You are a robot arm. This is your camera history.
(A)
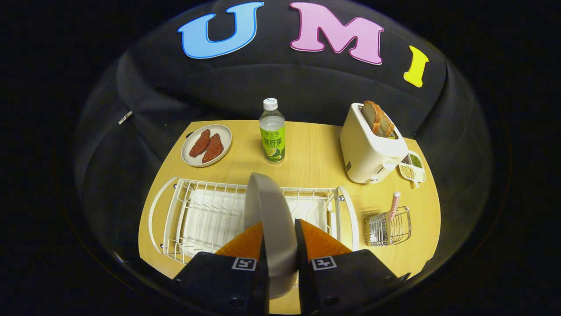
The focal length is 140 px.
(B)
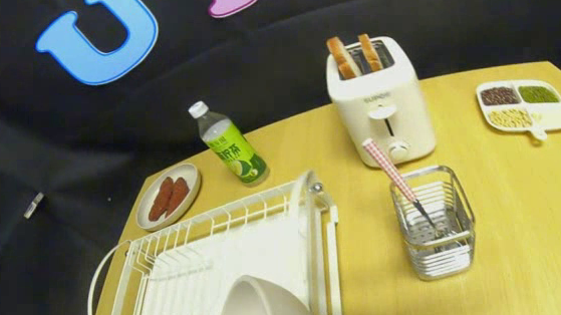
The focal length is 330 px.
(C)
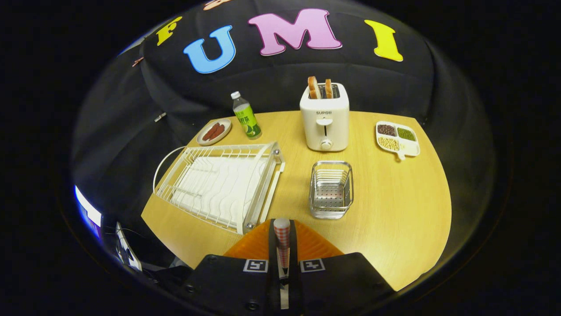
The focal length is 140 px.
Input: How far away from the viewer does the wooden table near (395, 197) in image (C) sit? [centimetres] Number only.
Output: 24.1
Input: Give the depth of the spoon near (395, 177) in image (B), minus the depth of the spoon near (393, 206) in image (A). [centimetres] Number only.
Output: 12.5
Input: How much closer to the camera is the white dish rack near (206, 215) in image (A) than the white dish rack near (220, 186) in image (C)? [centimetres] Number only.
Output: 8.7
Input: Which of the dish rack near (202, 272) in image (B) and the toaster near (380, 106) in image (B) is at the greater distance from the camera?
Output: dish rack
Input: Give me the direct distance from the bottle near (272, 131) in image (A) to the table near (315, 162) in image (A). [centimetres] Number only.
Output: 18.5
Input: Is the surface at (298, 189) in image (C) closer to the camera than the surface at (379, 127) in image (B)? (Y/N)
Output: Y
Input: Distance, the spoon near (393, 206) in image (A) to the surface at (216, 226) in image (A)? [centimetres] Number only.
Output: 40.5
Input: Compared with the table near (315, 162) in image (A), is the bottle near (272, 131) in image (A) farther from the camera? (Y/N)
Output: N
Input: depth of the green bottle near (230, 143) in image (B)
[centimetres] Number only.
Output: 57.4
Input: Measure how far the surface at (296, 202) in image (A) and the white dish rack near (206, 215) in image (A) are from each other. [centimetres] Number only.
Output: 24.3
